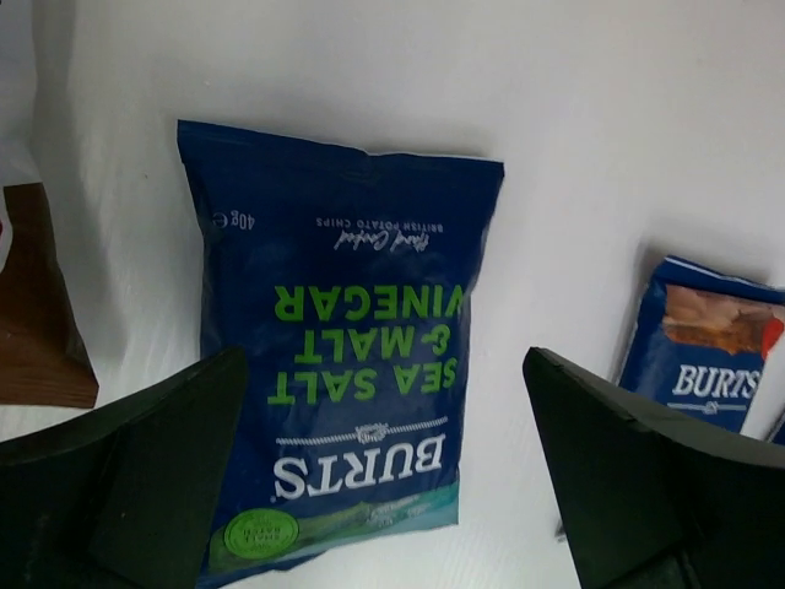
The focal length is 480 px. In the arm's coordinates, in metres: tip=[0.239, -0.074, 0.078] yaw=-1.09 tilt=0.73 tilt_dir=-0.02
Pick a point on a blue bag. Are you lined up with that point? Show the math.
Blue bag: pixel (709, 325)
Where the gripper would land if lowered straight down: (350, 327)
Gap right in the picture ≈ 0.227 m
Gap up in the picture ≈ -0.027 m
Picture right, in the arm's axes = (cos(yaw), sin(yaw)) = (cos(-1.09), sin(-1.09)) = (0.462, -0.887)
Picture up, in the arm's axes = (-sin(yaw), cos(yaw)) = (0.887, 0.462)
Move = gap right × picture right + gap up × picture up = 0.227 × (0.462, -0.887) + (-0.027) × (0.887, 0.462) = (0.081, -0.214) m
Target = tip + move = (0.239, -0.074) + (0.081, -0.214) = (0.320, -0.288) m
Distance to move = √(0.081² + (-0.214)²) = 0.229 m
Lined up (within 0.02 m)? 0.229 ≥ 0.02, so no
